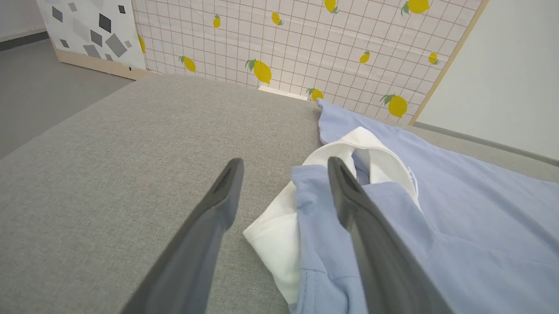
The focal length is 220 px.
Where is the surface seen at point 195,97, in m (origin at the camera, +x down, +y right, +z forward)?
(-0.106, -0.148, 0.375)

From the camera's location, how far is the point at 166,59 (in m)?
0.965

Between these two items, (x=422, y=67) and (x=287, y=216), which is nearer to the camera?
(x=287, y=216)

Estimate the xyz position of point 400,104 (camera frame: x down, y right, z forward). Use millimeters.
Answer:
(-224, 509, 894)

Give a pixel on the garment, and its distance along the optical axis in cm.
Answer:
(460, 210), 26.5 cm

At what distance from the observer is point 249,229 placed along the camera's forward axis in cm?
18.8

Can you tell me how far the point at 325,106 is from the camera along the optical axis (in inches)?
15.45

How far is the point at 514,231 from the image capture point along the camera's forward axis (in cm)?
25.6

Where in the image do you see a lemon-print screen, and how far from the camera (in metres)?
[305, 42], 0.809 metres

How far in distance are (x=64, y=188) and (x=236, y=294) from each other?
0.675ft

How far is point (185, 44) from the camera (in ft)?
2.953

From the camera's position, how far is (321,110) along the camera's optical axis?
400 millimetres

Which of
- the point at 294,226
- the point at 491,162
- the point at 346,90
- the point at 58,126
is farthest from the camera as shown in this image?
the point at 346,90

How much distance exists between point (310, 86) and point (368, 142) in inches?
29.11

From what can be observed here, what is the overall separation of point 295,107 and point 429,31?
672mm

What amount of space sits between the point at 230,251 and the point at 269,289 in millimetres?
45

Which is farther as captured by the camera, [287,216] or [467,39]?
[467,39]

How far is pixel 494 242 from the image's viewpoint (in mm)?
237

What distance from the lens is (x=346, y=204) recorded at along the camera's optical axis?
3.23 inches
